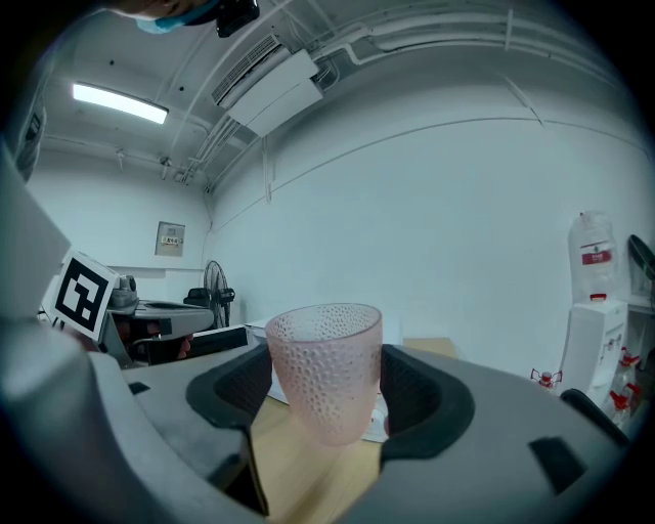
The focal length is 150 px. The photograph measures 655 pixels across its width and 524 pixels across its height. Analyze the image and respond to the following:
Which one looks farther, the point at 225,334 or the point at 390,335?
the point at 225,334

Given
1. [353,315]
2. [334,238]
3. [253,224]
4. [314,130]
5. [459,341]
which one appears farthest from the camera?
[253,224]

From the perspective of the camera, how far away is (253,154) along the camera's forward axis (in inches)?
70.36

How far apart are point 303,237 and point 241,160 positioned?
1.795 m

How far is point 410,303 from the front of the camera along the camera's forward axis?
82.9cm

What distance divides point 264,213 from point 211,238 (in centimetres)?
150.2

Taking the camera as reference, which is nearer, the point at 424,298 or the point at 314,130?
the point at 424,298

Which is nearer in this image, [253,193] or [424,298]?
[424,298]

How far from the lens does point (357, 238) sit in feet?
3.344

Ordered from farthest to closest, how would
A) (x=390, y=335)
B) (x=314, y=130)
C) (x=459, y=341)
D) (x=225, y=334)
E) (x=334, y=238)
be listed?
(x=314, y=130) → (x=334, y=238) → (x=459, y=341) → (x=225, y=334) → (x=390, y=335)

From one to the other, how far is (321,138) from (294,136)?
1.476 feet

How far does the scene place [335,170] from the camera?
3.721 feet

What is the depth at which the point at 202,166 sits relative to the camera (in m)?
1.786

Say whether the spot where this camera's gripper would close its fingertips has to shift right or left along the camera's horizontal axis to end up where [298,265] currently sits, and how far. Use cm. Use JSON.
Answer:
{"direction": "left", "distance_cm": 23.4}

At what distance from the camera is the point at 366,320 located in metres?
0.107

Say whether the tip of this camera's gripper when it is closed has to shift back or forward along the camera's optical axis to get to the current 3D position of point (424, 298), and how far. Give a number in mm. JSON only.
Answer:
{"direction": "forward", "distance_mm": 685}

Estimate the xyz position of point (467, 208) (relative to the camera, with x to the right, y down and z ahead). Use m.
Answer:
(0.797, -0.322, 0.677)

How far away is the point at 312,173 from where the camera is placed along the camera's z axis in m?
1.246

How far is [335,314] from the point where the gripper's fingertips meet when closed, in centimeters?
2.1

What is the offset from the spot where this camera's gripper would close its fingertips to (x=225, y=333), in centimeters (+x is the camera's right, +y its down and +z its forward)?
(-26.6, 13.1, 24.6)

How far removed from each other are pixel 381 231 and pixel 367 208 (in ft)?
0.629

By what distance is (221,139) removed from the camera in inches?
57.90

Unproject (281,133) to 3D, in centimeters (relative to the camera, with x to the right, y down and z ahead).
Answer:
(-56.6, -163.2, 154.8)

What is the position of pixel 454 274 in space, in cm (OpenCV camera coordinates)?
(70.2, 5.6, 71.1)

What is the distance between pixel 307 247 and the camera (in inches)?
48.24

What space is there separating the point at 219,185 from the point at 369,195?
8.834 ft

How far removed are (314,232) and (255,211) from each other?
923mm
